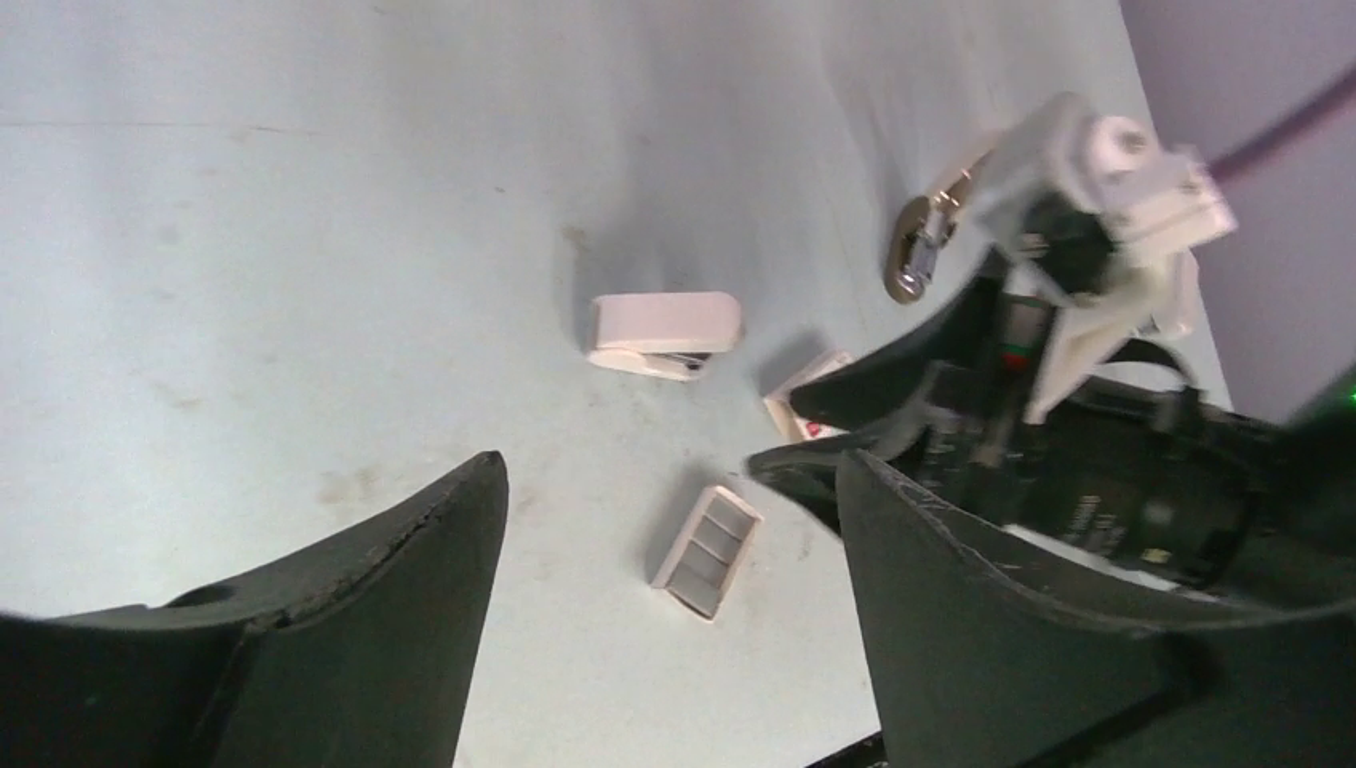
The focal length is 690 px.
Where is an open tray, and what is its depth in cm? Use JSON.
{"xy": [707, 551], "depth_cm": 31.9}
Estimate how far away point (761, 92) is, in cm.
40.1
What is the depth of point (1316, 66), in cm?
59.6
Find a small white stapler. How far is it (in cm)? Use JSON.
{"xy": [666, 333], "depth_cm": 28.6}
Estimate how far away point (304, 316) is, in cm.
26.0
